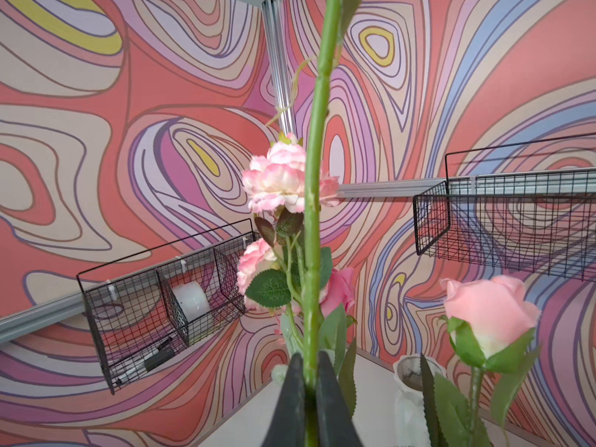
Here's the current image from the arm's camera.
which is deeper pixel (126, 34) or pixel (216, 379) pixel (216, 379)
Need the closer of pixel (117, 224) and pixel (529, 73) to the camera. pixel (529, 73)
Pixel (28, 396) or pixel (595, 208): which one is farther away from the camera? pixel (28, 396)
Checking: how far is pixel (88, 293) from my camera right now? 45.2 centimeters
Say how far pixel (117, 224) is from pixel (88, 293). 12.7 centimeters
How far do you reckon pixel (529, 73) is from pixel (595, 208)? 21.6 centimeters
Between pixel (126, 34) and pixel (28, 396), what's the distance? 63.7 centimeters
